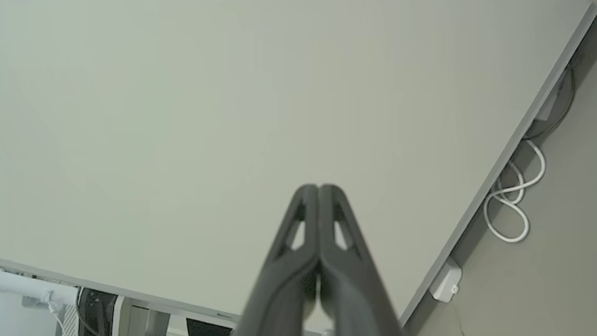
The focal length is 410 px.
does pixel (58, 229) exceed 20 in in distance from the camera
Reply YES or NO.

YES

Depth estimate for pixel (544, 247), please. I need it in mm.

693 mm

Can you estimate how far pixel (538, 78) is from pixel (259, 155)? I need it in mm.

523 mm

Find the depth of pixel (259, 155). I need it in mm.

783 mm

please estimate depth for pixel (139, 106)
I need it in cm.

74.2 cm

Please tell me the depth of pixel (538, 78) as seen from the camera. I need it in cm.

69.2 cm

